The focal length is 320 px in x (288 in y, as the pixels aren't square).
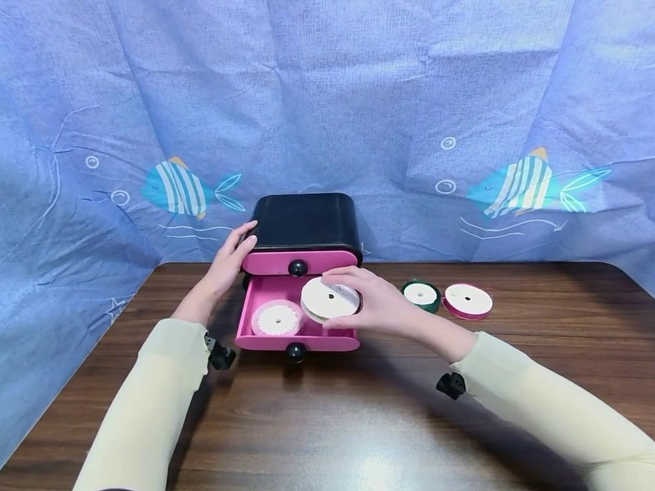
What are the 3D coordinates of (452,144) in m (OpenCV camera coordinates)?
(0.200, -0.180, 0.519)

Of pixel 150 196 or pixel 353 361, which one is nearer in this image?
pixel 353 361

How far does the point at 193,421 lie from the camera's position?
0.430 metres

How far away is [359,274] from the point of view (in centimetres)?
41.9

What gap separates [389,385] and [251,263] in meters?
0.289

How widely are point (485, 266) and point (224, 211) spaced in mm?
575

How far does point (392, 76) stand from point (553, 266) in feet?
1.858

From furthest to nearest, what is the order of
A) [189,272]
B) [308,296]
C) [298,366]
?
[189,272]
[298,366]
[308,296]

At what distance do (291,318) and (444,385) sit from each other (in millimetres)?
227

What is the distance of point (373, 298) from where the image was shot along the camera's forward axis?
1.275 feet

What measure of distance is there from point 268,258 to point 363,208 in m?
0.252

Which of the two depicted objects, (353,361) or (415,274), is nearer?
(353,361)

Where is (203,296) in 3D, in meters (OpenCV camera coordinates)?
(-0.173, 0.079, 0.434)

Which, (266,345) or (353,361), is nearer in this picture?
(266,345)

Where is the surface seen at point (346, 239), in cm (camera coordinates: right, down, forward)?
(2.8, -1.0, 48.7)

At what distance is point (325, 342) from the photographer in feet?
1.468

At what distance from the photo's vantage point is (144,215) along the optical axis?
0.630 meters

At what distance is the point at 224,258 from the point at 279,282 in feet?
0.401

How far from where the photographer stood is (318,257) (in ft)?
1.582

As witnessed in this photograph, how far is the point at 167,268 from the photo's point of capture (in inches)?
28.08

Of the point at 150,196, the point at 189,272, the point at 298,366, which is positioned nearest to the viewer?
the point at 298,366

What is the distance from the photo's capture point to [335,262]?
483 mm

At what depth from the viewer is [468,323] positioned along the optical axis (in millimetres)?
571
